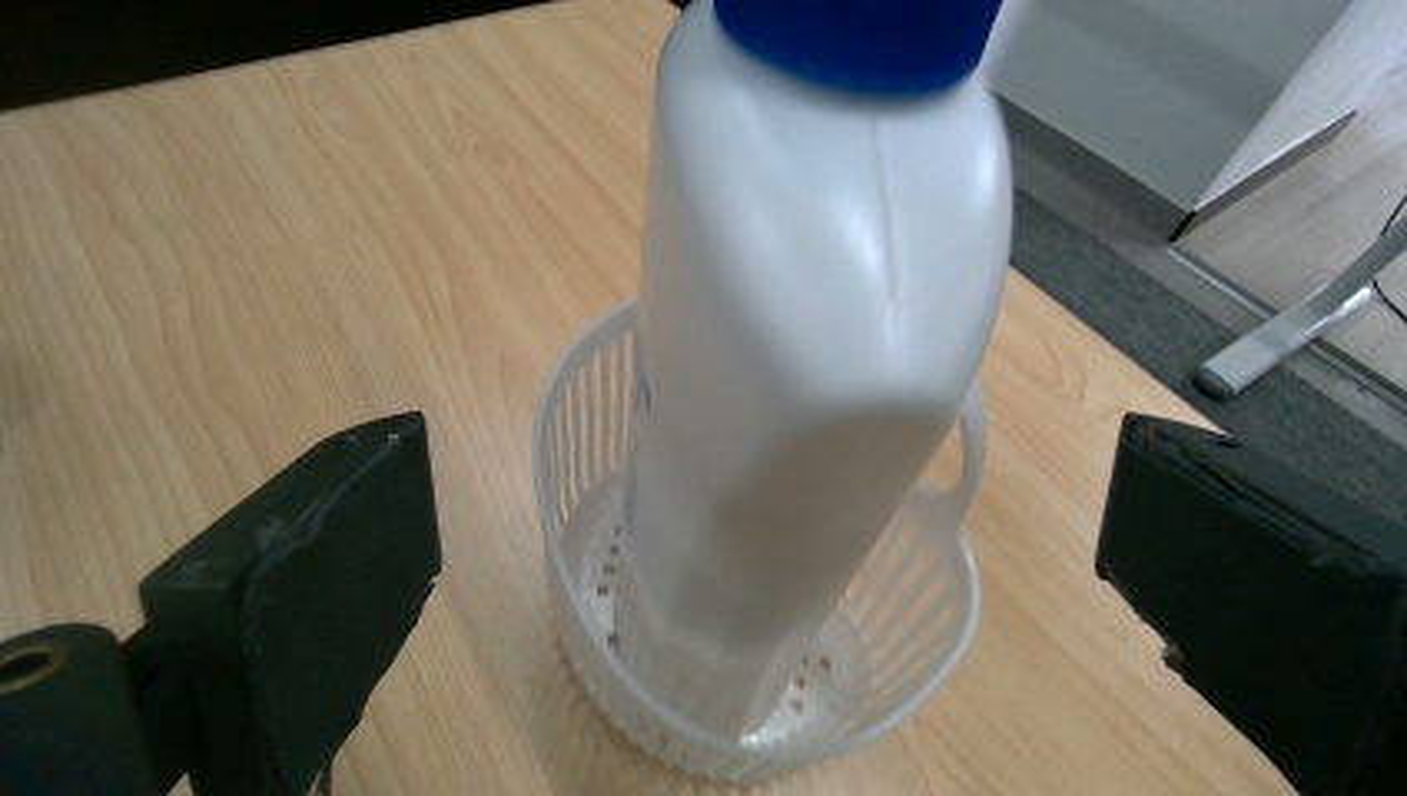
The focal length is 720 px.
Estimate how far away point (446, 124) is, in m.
0.43
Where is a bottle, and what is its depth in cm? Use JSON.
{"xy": [827, 210], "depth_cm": 8.4}
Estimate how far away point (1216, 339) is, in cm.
125.3
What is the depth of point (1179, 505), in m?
0.08
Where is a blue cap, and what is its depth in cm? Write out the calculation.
Location: (861, 44)
Endpoints: (744, 48), (983, 48)
Apparent size = 983 − 744 = 239 px
Real size ≈ 2.9 cm
Depth = focal length × real size ÷ apparent size = 720 × 2.9 ÷ 239 = 8.7 cm
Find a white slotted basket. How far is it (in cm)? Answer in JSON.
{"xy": [900, 628], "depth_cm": 20.3}
